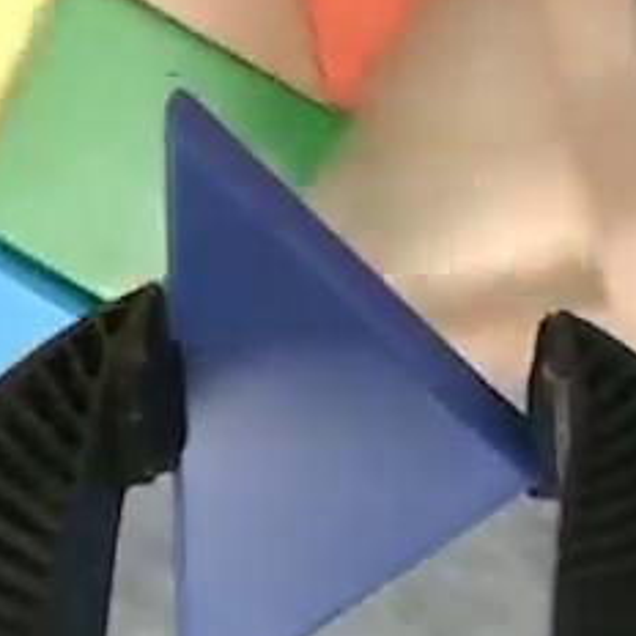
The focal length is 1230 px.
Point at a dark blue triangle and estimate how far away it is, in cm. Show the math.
Pixel: (311, 445)
Opposite edges: (185, 402), (497, 394)
Span in pixels = √((497 - 185)² + (402 - 394)²) = 312 px
Physical span ≈ 3.1 cm
Distance from the camera = focal length × physical span / span in pixels = 1230 × 3.1 / 312 = 12.2 cm
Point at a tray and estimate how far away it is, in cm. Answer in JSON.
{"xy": [593, 6], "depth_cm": 13.3}
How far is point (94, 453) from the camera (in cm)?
10.3
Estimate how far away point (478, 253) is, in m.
0.151
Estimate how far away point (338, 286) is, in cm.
11.7
